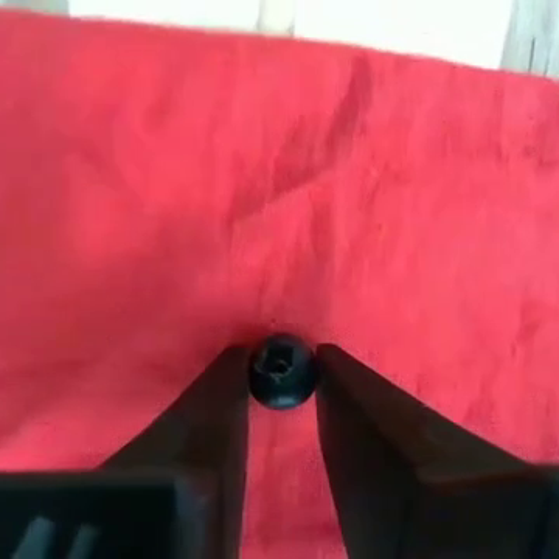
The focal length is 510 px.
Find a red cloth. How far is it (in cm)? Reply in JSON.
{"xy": [55, 201], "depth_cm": 9.2}
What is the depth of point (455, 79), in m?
0.095
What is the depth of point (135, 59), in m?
0.087
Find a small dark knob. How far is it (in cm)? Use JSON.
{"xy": [283, 370], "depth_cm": 9.9}
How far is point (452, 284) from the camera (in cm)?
10.0
